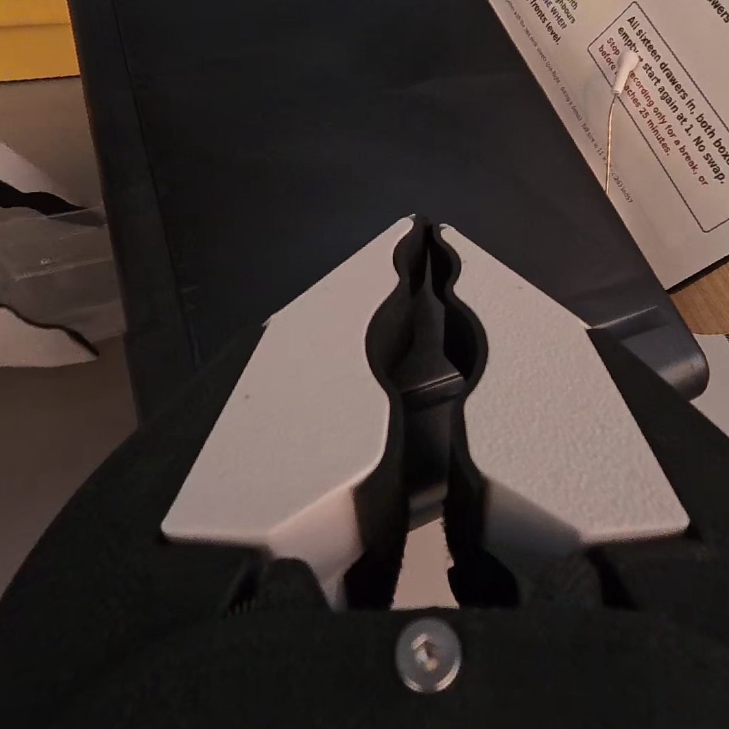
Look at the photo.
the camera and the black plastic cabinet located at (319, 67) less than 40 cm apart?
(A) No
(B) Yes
(B)
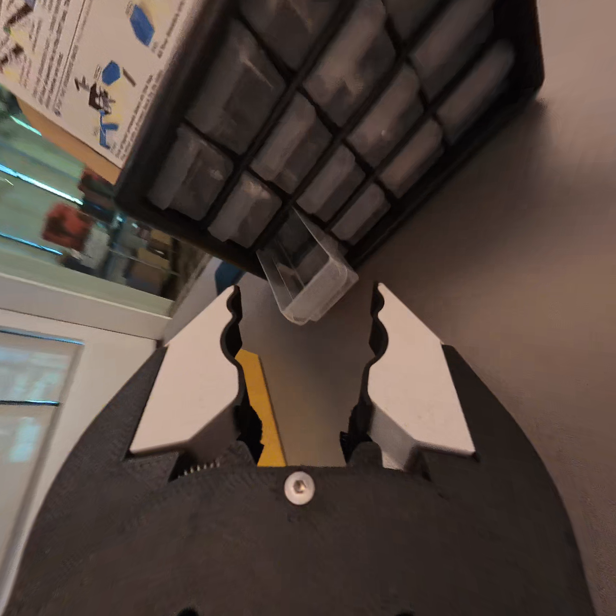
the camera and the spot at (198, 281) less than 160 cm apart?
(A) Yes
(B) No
(A)
